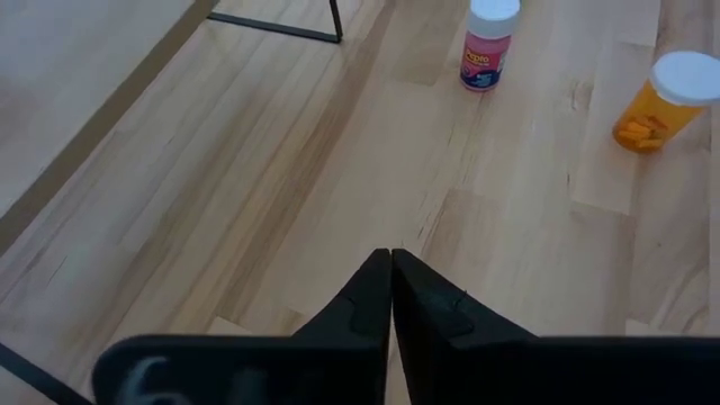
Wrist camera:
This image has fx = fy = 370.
Query: What depth would a depth sensor at the camera report for point (606, 326)? Tell me briefly.
Result: Maybe 24.1 cm.
Query: Could you estimate how far point (151, 107) is from the camera? Tell me briefly.
Result: Around 39.1 cm.
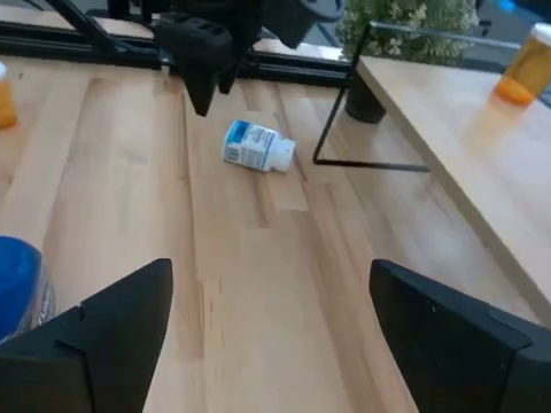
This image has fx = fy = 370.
Query: What depth would a depth sensor at the camera report for point (137, 160)? Tell me briefly.
Result: Maybe 42.6 cm.
Query: Could you estimate how far point (219, 230) is from the camera? Tell me briefly.
Result: Around 38.3 cm.
